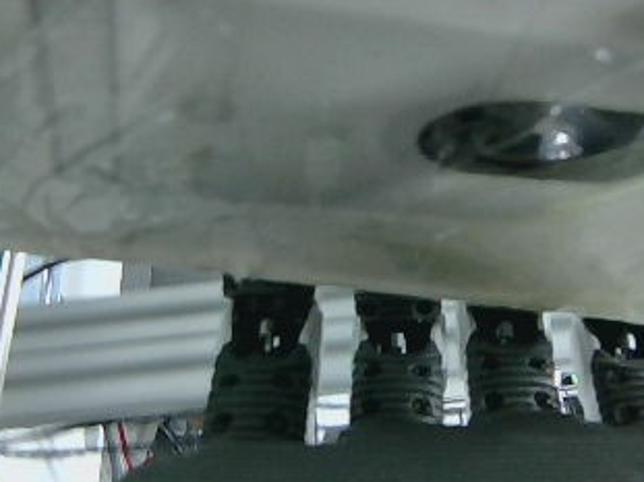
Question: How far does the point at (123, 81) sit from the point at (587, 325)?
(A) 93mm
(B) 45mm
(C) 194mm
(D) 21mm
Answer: (A) 93mm

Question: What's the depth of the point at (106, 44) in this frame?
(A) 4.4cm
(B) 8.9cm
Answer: (B) 8.9cm

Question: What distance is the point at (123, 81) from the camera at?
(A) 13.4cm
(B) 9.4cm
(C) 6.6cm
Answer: (B) 9.4cm

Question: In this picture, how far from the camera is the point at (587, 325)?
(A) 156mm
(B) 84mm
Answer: (A) 156mm

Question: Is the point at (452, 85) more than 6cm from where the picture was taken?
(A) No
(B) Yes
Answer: (B) Yes

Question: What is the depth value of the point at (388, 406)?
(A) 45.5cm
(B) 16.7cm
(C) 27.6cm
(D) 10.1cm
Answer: (B) 16.7cm

